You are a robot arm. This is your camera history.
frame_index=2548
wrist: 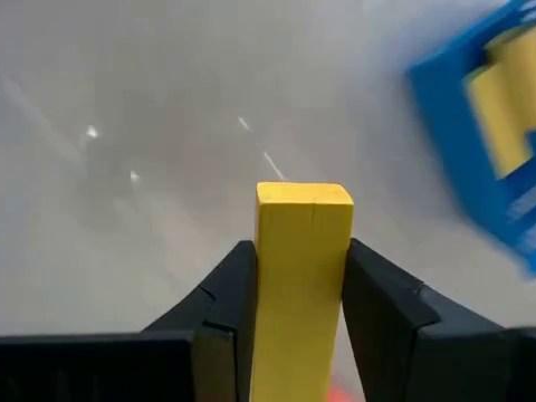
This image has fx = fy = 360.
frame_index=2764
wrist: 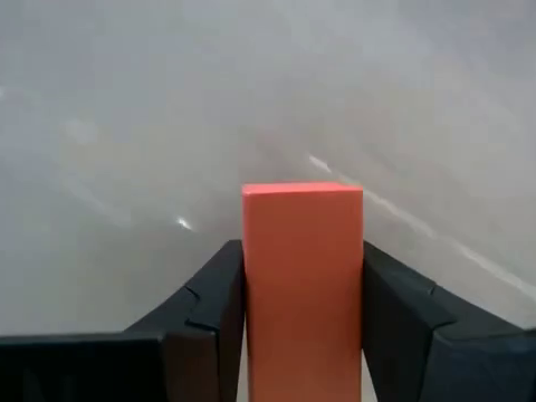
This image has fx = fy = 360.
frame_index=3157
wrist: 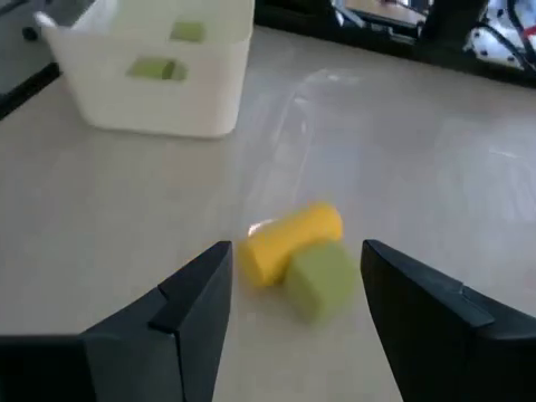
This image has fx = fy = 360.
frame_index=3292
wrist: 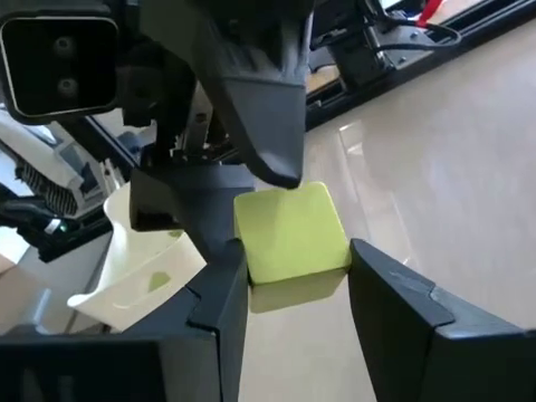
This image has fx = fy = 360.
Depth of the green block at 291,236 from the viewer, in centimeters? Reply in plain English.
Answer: Along the camera's viewing axis, the green block at 291,236 is 10.4 cm out.
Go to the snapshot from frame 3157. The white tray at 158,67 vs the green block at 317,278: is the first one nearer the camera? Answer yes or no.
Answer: no
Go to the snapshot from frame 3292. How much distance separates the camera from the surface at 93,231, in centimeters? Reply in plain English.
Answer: Relative to the camera, the surface at 93,231 sits at a depth of 63.7 cm.
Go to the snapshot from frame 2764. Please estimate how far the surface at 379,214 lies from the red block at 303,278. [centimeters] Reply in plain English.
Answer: The distance separating the surface at 379,214 and the red block at 303,278 is roughly 6.3 cm.
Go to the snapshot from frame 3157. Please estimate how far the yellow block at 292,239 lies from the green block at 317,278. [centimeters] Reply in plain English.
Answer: The yellow block at 292,239 and the green block at 317,278 sit about 2.7 cm from each other.
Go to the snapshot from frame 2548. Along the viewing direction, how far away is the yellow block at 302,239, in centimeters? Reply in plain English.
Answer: The depth of the yellow block at 302,239 is 9.5 cm.
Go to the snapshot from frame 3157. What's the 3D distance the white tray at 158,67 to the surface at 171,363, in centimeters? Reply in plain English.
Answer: The actual distance between the white tray at 158,67 and the surface at 171,363 is close to 22.8 cm.
